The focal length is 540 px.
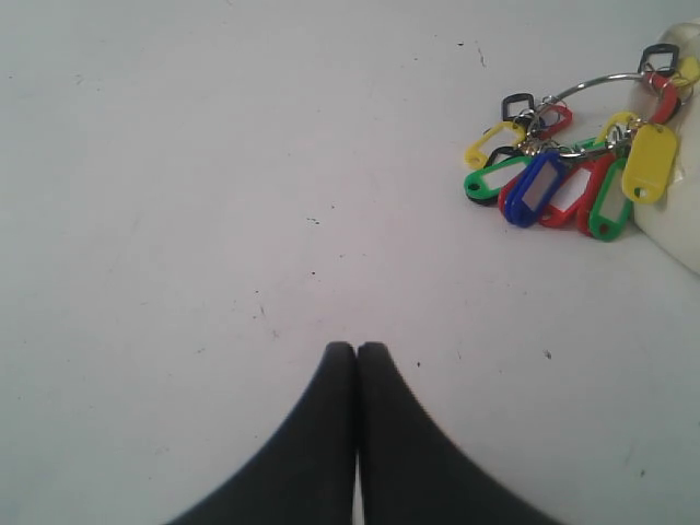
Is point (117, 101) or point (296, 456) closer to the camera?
point (296, 456)

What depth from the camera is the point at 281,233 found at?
1.045 ft

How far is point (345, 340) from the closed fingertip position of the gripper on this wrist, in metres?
0.147

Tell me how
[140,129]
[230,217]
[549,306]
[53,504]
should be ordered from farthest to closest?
[140,129], [230,217], [549,306], [53,504]

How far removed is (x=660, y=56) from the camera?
364 mm

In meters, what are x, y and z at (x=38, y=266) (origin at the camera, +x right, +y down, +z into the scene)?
(-0.176, 0.015, 0.309)

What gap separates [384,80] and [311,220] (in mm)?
165

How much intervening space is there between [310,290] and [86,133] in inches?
8.98

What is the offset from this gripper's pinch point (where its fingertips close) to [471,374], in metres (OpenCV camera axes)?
(0.056, 0.031, 0.132)

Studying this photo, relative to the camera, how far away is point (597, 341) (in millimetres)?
261

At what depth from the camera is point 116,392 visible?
0.254 m

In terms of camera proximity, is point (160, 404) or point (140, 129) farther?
point (140, 129)

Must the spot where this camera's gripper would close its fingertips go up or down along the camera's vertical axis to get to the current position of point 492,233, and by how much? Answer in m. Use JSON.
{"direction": "up", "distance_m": 0.035}

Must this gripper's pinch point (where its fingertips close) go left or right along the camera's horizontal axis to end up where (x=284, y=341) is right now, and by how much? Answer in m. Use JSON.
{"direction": "left", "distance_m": 0.033}

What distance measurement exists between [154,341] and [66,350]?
1.72 inches

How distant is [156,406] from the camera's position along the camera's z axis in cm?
24.8

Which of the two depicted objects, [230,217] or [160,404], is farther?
[230,217]

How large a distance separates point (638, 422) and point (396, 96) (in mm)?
276

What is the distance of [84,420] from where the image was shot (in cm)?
24.5

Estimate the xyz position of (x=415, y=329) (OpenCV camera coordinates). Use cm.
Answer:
(3.3, 4.5, 26.9)

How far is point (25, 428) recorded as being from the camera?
9.60 inches

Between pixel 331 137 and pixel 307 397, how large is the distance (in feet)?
1.014

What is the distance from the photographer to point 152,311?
0.284 meters

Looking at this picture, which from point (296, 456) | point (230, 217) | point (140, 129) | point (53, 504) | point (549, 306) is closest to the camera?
point (296, 456)

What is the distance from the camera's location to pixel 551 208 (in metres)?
0.315

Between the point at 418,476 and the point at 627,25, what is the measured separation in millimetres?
510

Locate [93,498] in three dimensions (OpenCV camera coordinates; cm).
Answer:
(-10.4, 10.6, 22.2)
